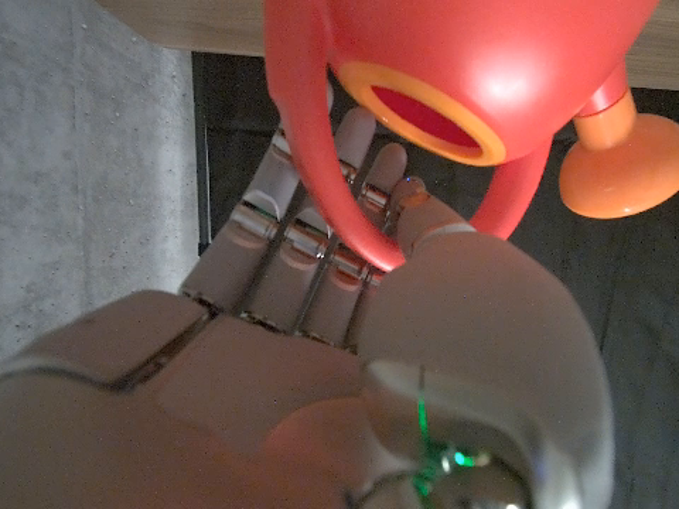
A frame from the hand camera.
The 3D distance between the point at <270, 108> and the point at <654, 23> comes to 52.4 centimetres.
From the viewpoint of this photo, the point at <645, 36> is 37.0 centimetres away.
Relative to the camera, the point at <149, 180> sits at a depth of 53.7 centimetres.
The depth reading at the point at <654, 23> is 34.7 centimetres.
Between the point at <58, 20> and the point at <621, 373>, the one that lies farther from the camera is the point at <621, 373>.
